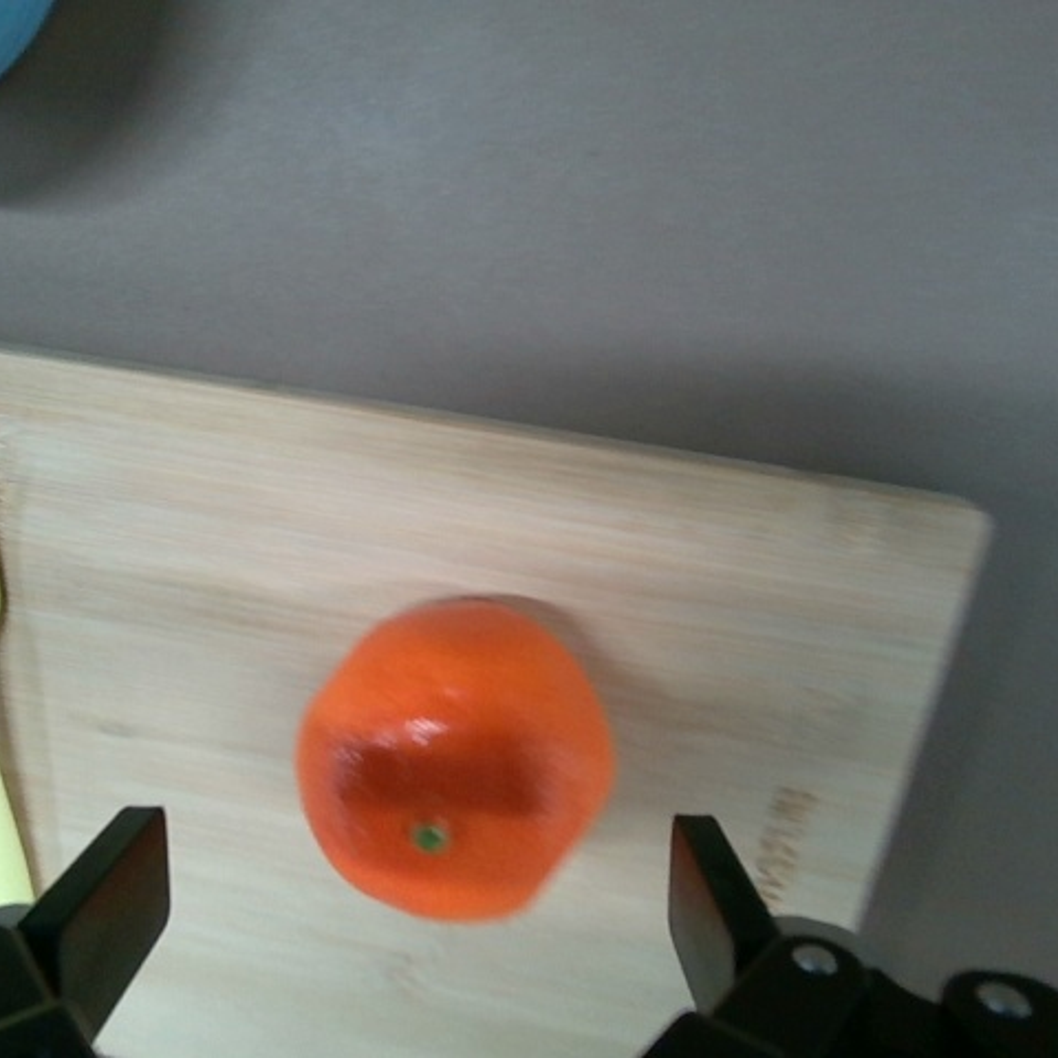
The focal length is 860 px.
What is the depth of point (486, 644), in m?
0.197
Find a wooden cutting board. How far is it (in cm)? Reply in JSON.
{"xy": [199, 538], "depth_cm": 23.4}
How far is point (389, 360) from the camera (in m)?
0.227
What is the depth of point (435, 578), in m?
0.229
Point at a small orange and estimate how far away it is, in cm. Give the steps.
Location: (455, 754)
Edges: (353, 884), (552, 637)
Size in the image = sqrt((552 - 353)**2 + (884 - 637)**2) = 317 px
Actual size ~ 7.4 cm
Distance from the camera = focal length * actual size / size in the image = 860 * 7.4 / 317 = 20.1 cm
